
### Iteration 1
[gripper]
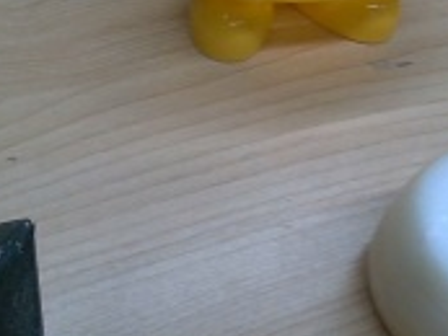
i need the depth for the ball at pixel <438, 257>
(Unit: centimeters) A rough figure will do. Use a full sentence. From where the picture was taken, the ball at pixel <438, 257> is about 13 cm away.
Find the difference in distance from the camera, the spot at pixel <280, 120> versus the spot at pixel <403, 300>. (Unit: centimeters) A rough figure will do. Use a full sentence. From the viewpoint, the spot at pixel <280, 120> is farther than the spot at pixel <403, 300> by approximately 6 cm.
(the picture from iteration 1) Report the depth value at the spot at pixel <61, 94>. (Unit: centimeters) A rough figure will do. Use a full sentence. Relative to the camera, the spot at pixel <61, 94> sits at a depth of 20 cm.
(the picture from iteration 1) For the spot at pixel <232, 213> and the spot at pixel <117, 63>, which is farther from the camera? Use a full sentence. Of the spot at pixel <232, 213> and the spot at pixel <117, 63>, the one with the larger depth is the spot at pixel <117, 63>.

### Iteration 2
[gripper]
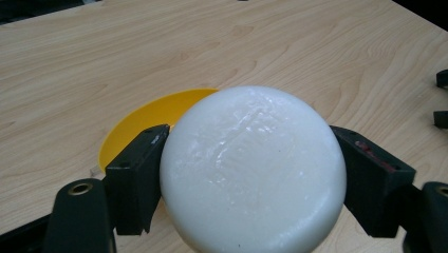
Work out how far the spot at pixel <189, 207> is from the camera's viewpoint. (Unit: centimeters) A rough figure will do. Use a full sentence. The range from the camera to the spot at pixel <189, 207> is 7 cm.
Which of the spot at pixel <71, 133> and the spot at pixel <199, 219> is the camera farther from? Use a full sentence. Measured from the camera, the farther of the spot at pixel <71, 133> and the spot at pixel <199, 219> is the spot at pixel <71, 133>.

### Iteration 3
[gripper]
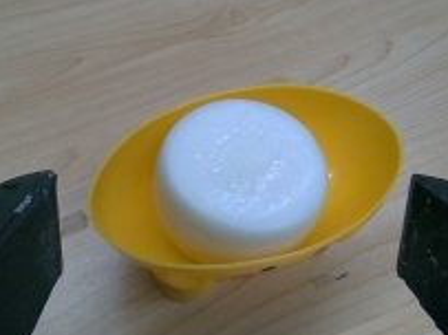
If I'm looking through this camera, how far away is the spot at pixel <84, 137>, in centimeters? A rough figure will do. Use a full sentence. The scene depth at the spot at pixel <84, 137> is 25 cm.

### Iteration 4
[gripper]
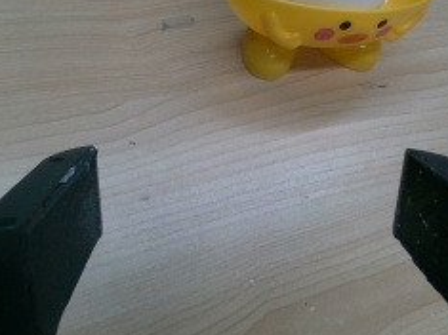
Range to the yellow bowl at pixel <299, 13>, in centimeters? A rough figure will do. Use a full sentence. The yellow bowl at pixel <299, 13> sits 19 cm from the camera.
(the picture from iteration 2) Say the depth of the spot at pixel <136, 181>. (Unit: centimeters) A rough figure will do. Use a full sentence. The photo places the spot at pixel <136, 181> at a depth of 7 cm.
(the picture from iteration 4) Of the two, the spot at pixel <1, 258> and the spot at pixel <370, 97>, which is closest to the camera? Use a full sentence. Of the two, the spot at pixel <1, 258> and the spot at pixel <370, 97>, the one nearest the camera is the spot at pixel <1, 258>.
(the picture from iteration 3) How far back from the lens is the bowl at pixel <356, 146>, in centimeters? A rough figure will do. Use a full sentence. The camera is separated from the bowl at pixel <356, 146> by 21 cm.
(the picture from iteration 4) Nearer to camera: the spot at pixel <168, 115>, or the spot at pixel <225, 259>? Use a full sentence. Depth-wise, of the spot at pixel <168, 115> and the spot at pixel <225, 259>, the nearer is the spot at pixel <225, 259>.
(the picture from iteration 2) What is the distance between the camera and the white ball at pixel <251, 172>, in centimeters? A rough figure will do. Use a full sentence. The range from the camera to the white ball at pixel <251, 172> is 7 cm.
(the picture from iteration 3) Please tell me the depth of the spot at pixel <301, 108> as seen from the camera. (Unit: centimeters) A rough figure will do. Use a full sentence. From where the picture was taken, the spot at pixel <301, 108> is about 21 cm away.
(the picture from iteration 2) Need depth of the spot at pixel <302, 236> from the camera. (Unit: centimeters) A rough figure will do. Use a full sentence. The spot at pixel <302, 236> has a depth from the camera of 7 cm.
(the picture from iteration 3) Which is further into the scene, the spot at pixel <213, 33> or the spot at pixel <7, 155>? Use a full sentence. Between the spot at pixel <213, 33> and the spot at pixel <7, 155>, the one lying at greater depth is the spot at pixel <213, 33>.
